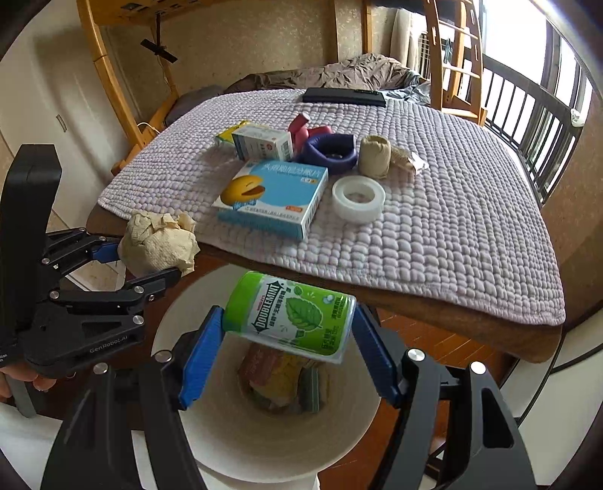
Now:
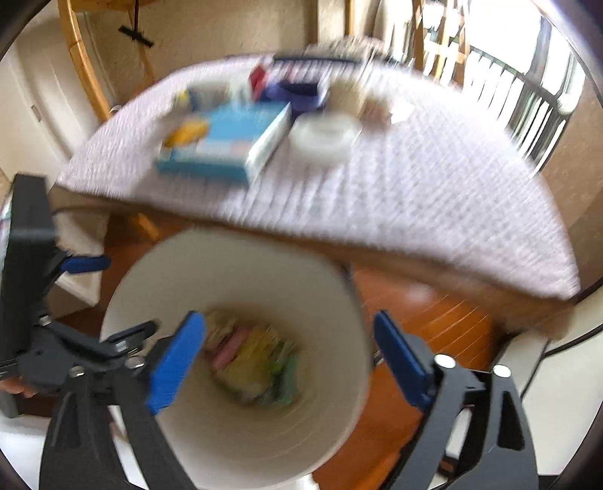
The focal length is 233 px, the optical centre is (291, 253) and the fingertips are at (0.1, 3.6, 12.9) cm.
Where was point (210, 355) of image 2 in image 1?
[243, 366]
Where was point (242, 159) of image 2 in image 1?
[296, 222]
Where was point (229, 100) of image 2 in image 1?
[275, 156]
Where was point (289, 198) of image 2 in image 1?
[333, 250]
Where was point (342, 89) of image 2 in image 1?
[370, 152]
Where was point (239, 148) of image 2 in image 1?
[293, 211]
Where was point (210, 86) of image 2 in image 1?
[256, 140]
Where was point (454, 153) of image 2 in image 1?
[465, 200]
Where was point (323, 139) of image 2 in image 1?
[358, 199]
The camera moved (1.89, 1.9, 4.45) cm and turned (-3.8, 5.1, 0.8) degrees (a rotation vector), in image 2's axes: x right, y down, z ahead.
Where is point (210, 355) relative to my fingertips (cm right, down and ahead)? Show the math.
In image 1: (243, 366)
Lens distortion: too large to triangulate
Depth ≈ 30.6 cm
Right of the camera ≈ -11.9 cm
Down from the camera ≈ 15.0 cm
From the fingertips = (right, down, depth) − fingertips = (-11.9, 15.0, 30.6) − (0.1, 3.6, 12.9) = (-12.0, 11.4, 17.7) cm
Would closing now pinch that exact spot? no
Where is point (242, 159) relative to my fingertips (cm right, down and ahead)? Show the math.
In image 1: (296, 222)
Lens distortion: too large to triangulate
Depth ≈ 13.6 cm
Right of the camera ≈ -3.1 cm
Down from the camera ≈ -5.9 cm
From the fingertips = (right, down, depth) − fingertips = (-3.1, -5.9, 13.6) − (0.1, 3.6, 12.9) = (-3.2, -9.5, 0.7) cm
Would closing now pinch that exact spot? no
